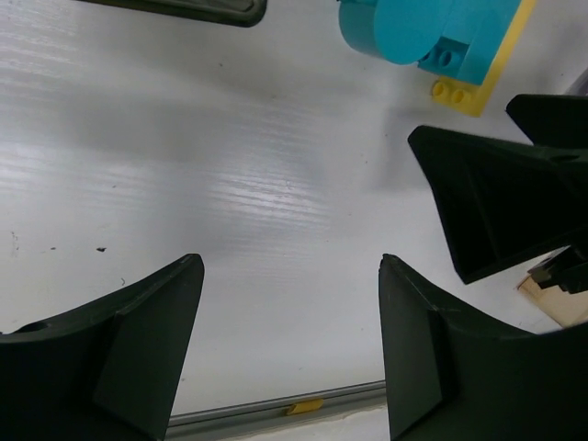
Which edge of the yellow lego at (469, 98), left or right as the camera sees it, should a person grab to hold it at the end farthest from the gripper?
Right

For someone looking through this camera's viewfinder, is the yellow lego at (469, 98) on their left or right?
Right

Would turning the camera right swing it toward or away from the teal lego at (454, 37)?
Toward

